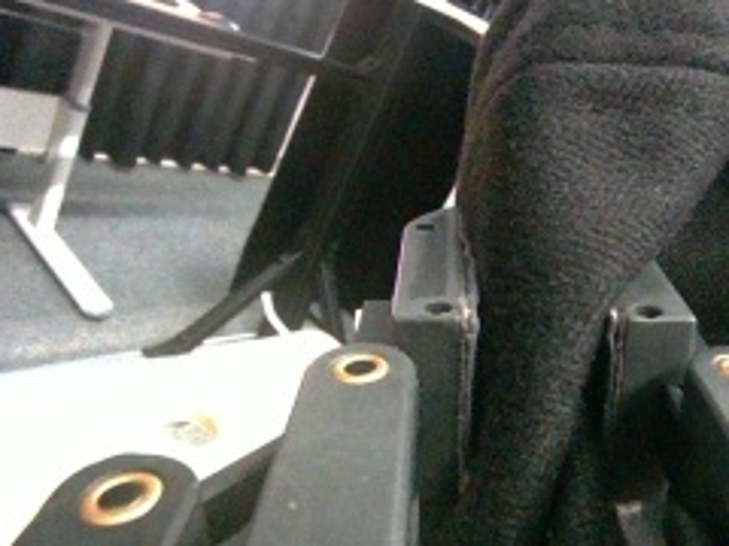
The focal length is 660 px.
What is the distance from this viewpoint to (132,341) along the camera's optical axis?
1.60 m

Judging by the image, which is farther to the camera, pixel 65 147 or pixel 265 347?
pixel 65 147

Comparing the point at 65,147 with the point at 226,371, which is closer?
the point at 226,371

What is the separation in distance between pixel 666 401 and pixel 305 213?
1513 millimetres

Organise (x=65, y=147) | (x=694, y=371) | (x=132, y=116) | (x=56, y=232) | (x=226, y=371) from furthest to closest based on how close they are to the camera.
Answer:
(x=132, y=116) > (x=56, y=232) > (x=65, y=147) > (x=226, y=371) > (x=694, y=371)

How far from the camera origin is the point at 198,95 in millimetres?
2331

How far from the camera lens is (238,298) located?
1575 millimetres

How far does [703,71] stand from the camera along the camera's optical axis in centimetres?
8.2

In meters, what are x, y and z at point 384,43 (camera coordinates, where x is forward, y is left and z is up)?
(1.365, -0.043, 0.479)

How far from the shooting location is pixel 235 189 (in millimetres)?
2593

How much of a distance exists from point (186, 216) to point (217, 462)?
1.74 meters

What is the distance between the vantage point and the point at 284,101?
8.323ft

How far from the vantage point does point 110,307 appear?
1.63 m

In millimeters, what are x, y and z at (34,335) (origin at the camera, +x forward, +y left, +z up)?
(1498, 687, -129)

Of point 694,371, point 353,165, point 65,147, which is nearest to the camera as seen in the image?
point 694,371

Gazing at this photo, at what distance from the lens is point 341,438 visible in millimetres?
64

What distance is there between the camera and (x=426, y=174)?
60.08 inches

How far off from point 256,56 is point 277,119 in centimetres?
136.7

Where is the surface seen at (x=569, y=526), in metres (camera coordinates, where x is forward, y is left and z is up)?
(0.079, -0.025, -0.031)

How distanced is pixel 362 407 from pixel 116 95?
2.31 metres

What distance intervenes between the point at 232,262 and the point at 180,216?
26.2cm

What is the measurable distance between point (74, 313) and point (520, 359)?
1.67 metres

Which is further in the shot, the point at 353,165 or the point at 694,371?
the point at 353,165
